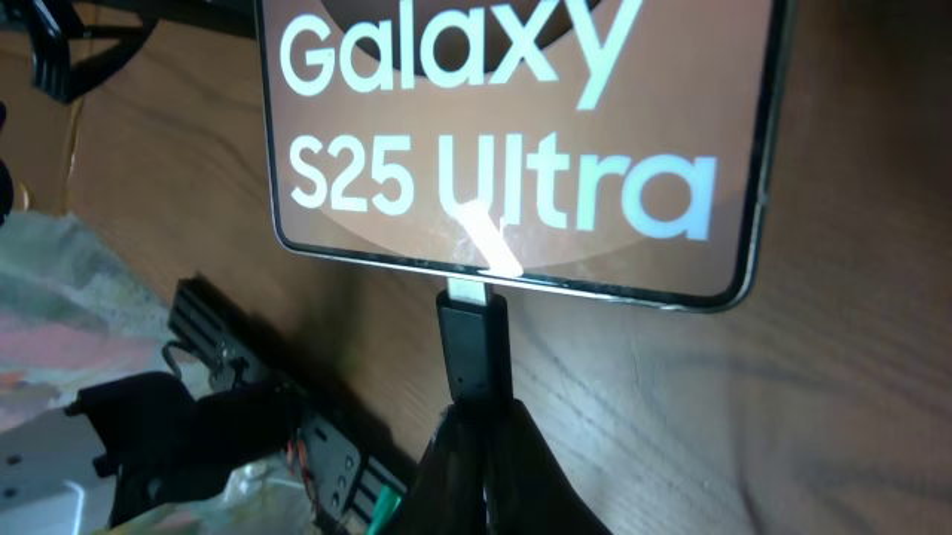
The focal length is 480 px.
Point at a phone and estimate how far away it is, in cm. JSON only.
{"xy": [521, 143], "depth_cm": 6.5}
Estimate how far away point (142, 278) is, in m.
0.586
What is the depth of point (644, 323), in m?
0.281
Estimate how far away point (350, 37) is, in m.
0.072
